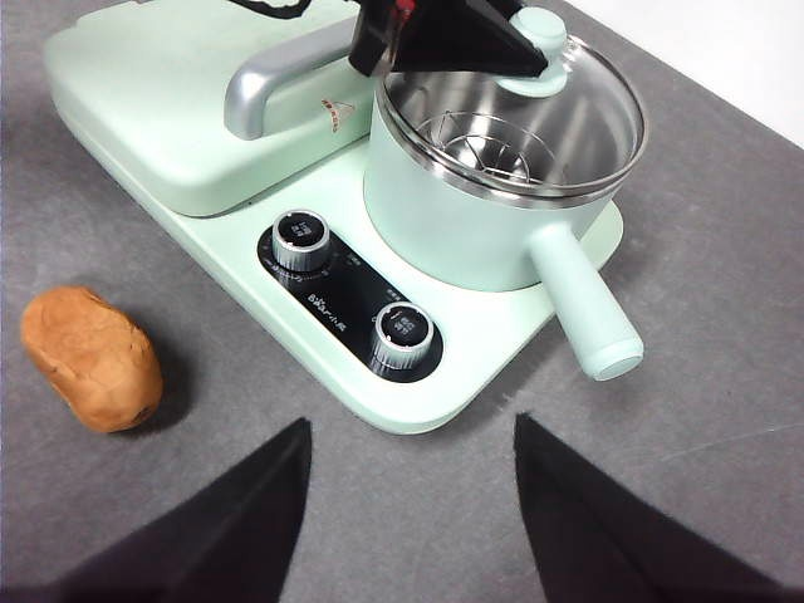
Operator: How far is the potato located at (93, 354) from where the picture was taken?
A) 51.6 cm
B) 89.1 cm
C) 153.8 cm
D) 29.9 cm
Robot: D
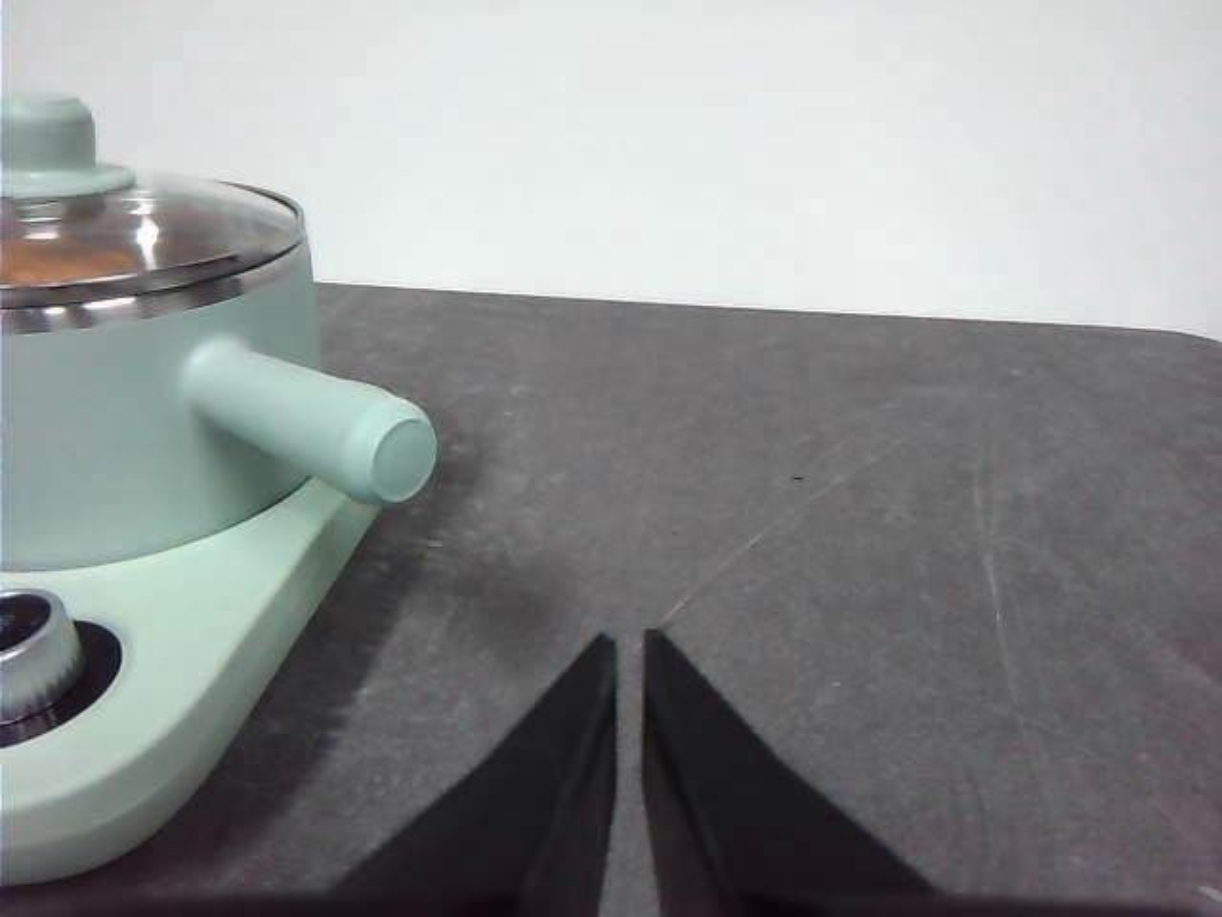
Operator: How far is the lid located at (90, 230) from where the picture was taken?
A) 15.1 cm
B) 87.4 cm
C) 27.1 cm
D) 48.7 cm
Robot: C
